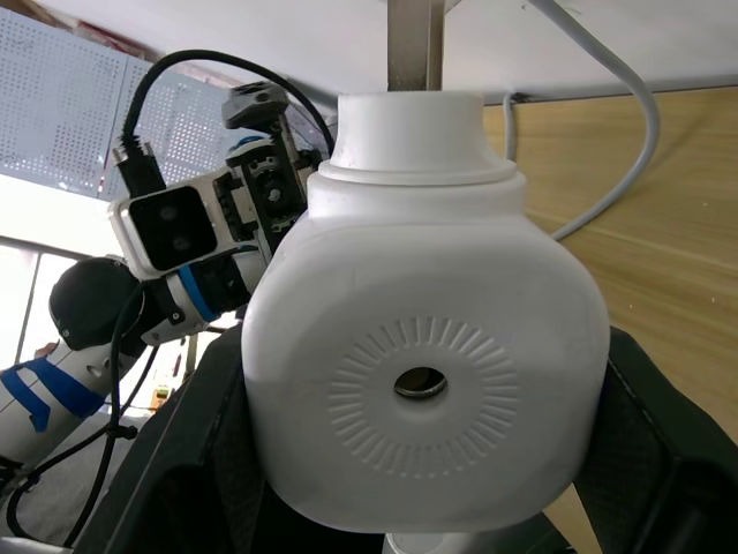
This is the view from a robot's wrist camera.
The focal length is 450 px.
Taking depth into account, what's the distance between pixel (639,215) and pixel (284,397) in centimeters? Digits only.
31.0
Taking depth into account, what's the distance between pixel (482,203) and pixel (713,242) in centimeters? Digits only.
26.9
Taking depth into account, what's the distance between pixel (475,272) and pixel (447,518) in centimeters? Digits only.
4.7
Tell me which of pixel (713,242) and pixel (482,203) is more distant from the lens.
pixel (713,242)
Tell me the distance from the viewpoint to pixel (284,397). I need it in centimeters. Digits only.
7.0
